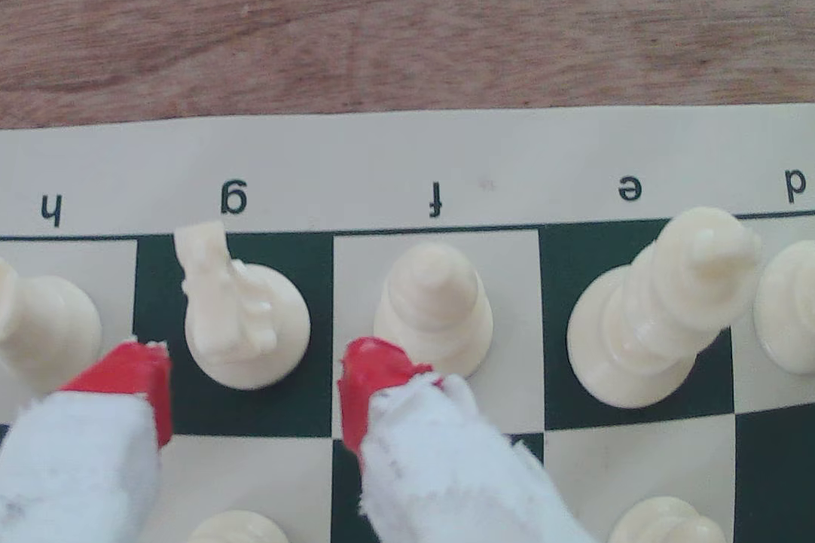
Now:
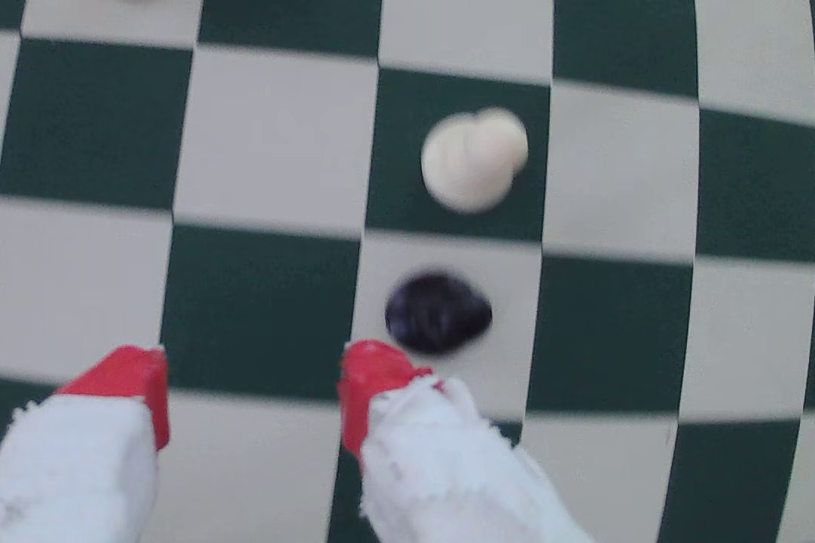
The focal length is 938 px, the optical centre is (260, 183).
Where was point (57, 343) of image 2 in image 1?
out of view
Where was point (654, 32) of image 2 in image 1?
out of view
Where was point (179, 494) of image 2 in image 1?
out of view
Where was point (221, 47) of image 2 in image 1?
out of view
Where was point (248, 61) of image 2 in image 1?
out of view
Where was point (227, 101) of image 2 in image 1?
out of view
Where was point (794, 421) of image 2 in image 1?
out of view
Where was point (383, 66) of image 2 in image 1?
out of view
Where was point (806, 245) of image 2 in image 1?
out of view
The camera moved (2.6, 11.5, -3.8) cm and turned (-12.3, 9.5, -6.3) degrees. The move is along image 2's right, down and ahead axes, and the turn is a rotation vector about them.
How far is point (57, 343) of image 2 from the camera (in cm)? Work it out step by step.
In image 1: out of view, so can't triangulate
Estimated depth ≈ 18.0 cm
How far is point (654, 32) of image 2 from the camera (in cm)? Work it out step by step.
In image 1: out of view, so can't triangulate
Estimated depth ≈ 19.0 cm
